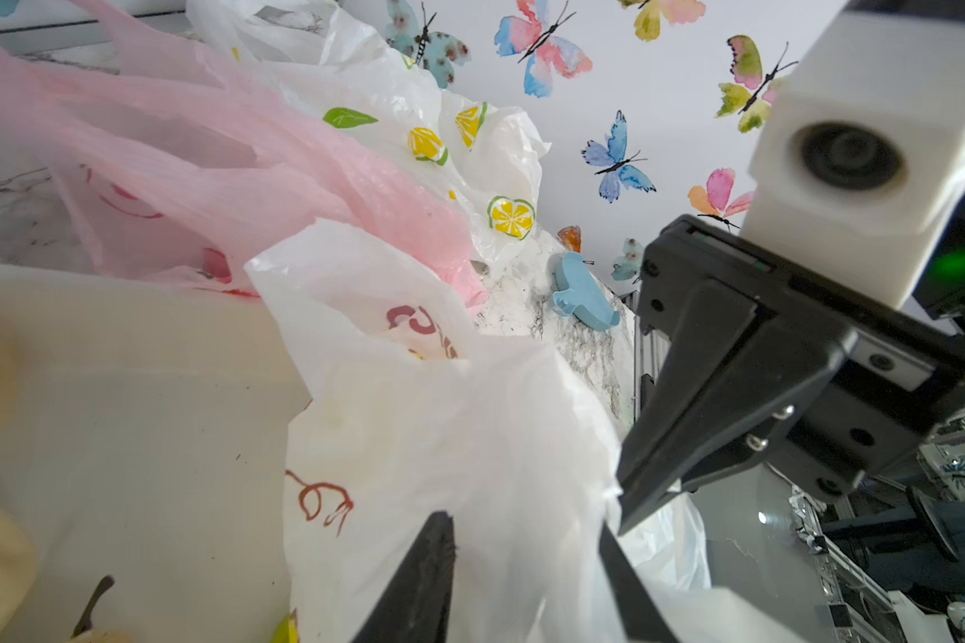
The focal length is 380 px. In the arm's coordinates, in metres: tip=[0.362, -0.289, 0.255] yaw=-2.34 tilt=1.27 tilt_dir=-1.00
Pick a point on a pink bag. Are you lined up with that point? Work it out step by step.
Pink bag: pixel (194, 172)
Where the gripper would land, going straight down: (294, 612)
Error right in the picture ≈ -0.127 m
Error up in the picture ≈ 0.140 m
Picture right, in the arm's axes = (cos(yaw), sin(yaw)) = (cos(-2.34), sin(-2.34)) = (-0.696, -0.718)
Picture up, in the arm's axes = (-sin(yaw), cos(yaw)) = (0.718, -0.696)
Move = error right × picture right + error up × picture up = -0.127 × (-0.696, -0.718) + 0.140 × (0.718, -0.696) = (0.189, -0.006) m
New position = tip + move = (0.362, -0.289) + (0.189, -0.006) = (0.551, -0.295) m
Distance to move = √(0.189² + (-0.006)²) = 0.189 m
Lined up (within 0.02 m)? 0.189 ≥ 0.02, so no
